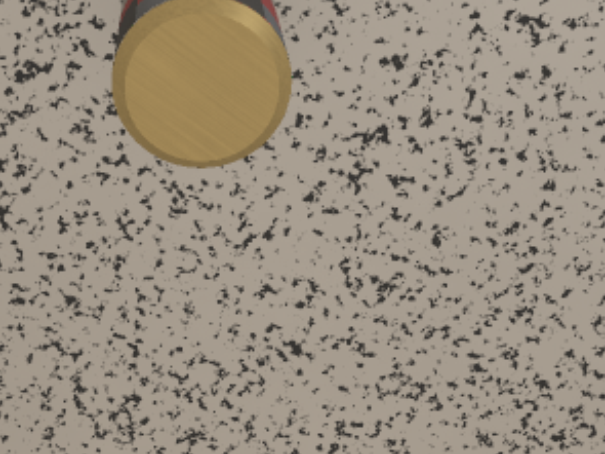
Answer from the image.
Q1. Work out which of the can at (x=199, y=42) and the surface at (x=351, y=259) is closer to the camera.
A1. the can at (x=199, y=42)

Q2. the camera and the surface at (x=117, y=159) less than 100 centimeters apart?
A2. yes

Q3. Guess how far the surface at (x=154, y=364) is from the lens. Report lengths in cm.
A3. 52.2 centimeters

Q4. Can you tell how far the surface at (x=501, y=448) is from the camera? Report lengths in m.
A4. 0.565 meters

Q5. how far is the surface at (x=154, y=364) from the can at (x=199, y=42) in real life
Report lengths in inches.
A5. 9.5 inches

